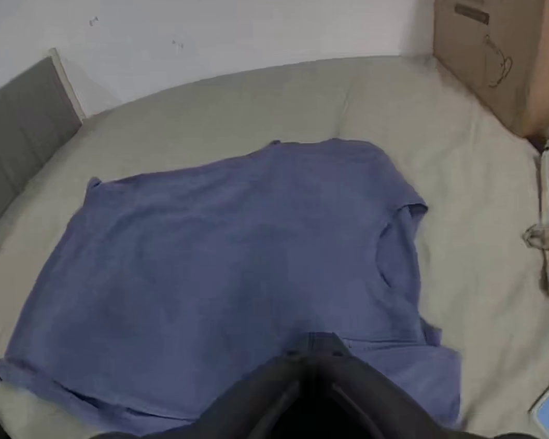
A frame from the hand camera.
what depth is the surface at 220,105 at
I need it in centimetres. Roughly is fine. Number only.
78

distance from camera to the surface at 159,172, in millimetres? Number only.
577

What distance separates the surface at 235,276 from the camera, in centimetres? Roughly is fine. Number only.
35

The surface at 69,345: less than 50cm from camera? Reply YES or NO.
YES

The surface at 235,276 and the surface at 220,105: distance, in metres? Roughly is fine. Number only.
0.58

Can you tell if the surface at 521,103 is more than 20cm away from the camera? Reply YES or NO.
YES

